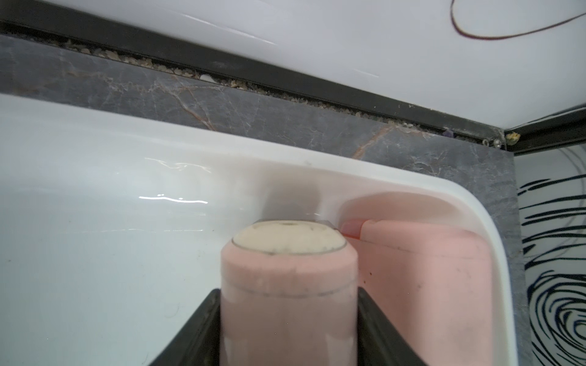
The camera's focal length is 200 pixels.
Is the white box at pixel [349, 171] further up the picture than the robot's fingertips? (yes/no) Yes.
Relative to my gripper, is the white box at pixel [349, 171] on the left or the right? Right, that's it.
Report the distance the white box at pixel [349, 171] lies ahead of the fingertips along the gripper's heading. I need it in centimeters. The white box at pixel [349, 171]: 3 cm.
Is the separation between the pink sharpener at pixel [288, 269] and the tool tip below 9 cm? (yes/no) Yes.
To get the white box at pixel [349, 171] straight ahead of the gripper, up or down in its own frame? Go up.
